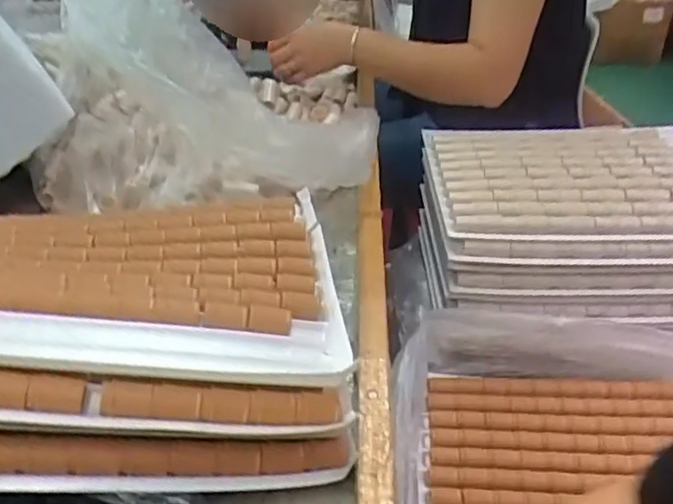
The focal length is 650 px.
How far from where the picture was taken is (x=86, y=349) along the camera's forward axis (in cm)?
44.6

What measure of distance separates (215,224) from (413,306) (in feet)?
1.456

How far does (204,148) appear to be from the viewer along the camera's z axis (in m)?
0.777

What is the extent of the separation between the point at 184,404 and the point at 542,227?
0.536 m

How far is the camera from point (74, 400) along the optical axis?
1.417ft

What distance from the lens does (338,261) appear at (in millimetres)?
772

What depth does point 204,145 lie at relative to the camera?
0.775 m

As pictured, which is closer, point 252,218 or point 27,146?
point 252,218

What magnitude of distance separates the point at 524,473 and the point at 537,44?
28.28 inches

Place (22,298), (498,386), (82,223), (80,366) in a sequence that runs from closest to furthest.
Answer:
(80,366) < (22,298) < (82,223) < (498,386)

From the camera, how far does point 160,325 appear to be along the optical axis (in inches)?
19.46

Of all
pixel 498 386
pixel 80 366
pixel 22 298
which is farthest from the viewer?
pixel 498 386

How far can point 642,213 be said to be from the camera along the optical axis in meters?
0.838

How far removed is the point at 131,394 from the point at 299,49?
734 millimetres

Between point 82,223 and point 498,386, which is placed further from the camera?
point 498,386

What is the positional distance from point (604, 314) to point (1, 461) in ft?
2.399

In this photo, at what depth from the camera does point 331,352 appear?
0.512 meters

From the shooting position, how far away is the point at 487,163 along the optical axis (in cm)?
95.1

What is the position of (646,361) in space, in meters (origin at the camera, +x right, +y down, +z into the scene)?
(0.415, 0.148, 0.860)

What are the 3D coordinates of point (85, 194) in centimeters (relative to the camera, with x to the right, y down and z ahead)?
(-30.3, -6.8, 79.3)

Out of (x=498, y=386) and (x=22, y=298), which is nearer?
(x=22, y=298)

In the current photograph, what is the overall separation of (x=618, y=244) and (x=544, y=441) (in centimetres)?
26.3

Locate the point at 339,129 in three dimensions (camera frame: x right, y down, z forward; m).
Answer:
(0.004, -0.154, 0.842)
